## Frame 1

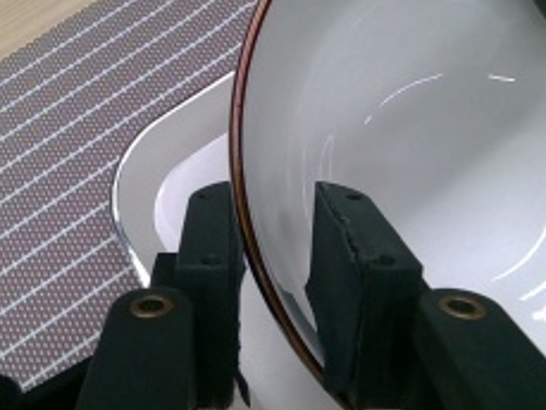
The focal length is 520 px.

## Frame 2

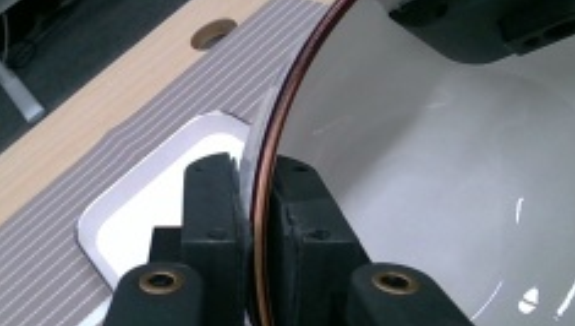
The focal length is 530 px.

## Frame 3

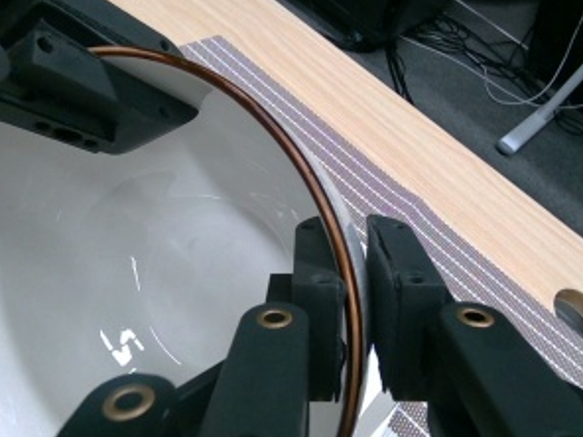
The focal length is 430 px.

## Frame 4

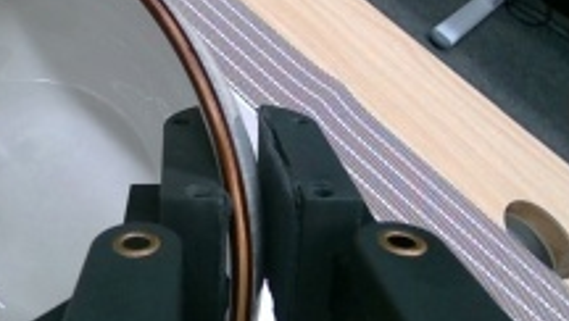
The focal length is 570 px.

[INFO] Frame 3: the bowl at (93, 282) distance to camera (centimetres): 13.5
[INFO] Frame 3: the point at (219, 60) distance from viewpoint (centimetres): 36.0
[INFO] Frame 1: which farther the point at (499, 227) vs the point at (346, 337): point at (499, 227)
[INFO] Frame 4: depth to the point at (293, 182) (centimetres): 7.6
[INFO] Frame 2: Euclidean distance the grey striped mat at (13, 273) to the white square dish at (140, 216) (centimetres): 11.3
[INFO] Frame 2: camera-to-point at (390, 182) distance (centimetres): 14.8
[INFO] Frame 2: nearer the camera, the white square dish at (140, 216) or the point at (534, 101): point at (534, 101)
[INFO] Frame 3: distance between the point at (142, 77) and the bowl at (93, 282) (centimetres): 6.7
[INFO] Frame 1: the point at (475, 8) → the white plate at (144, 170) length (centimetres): 10.4
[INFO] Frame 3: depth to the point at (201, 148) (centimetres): 11.4
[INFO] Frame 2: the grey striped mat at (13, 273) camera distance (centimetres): 38.6
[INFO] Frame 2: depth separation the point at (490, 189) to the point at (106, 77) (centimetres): 39.0
